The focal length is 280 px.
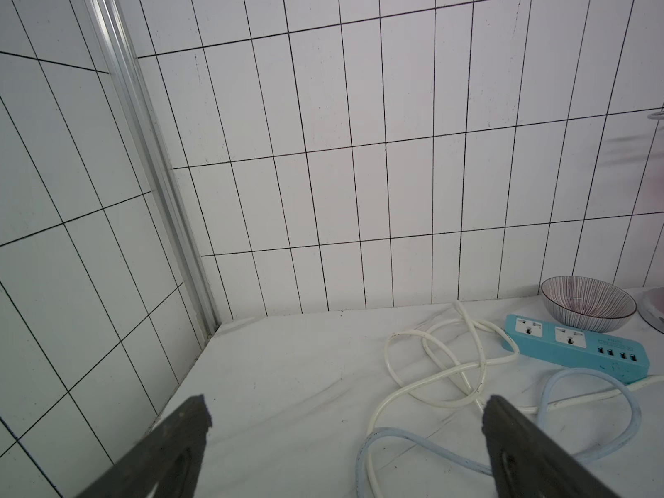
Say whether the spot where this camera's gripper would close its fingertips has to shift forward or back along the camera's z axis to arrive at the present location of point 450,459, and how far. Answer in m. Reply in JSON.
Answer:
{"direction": "forward", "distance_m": 0.197}

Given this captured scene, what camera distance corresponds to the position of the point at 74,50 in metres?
0.364

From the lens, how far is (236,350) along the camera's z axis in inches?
18.97

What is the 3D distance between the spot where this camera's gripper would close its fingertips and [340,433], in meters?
0.285

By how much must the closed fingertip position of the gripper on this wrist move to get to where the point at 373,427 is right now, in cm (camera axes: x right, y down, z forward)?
(4.7, 14.7, 23.4)

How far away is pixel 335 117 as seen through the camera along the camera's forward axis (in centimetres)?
43.8

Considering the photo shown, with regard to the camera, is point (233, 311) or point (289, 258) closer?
point (289, 258)

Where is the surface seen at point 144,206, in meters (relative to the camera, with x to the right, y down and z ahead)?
(-0.300, -0.063, 0.456)

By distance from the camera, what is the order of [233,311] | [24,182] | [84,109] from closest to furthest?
1. [24,182]
2. [84,109]
3. [233,311]

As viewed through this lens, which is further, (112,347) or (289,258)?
(289,258)

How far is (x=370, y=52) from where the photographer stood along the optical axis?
0.404m

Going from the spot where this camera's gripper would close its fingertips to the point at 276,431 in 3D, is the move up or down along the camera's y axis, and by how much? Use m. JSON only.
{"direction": "down", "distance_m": 0.162}

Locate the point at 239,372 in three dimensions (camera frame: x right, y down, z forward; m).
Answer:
(-0.144, 0.182, 0.439)

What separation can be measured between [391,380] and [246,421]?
0.201 meters

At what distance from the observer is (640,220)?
469mm

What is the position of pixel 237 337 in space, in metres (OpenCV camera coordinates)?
(-0.172, 0.152, 0.514)

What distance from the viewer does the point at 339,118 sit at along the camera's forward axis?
0.438m

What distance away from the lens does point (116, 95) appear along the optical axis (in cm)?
41.8

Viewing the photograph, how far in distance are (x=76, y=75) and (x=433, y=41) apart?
0.475 meters

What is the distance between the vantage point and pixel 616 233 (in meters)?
0.479

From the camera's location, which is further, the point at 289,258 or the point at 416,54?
the point at 289,258

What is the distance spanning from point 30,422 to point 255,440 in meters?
0.224

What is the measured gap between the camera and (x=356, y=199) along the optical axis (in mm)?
484

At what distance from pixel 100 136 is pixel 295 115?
271 mm

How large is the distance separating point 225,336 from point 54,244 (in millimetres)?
277

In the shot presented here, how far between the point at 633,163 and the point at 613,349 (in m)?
0.289

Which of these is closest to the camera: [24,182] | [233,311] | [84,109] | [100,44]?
[24,182]
